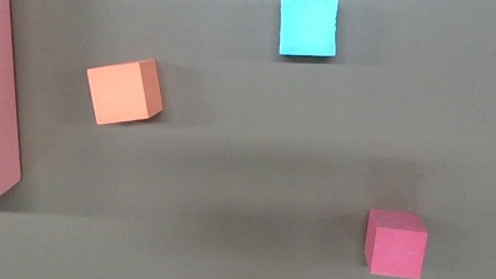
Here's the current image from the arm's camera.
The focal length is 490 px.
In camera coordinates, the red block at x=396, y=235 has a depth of 55.1 centimeters.
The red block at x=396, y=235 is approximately 6.6 centimeters in width.
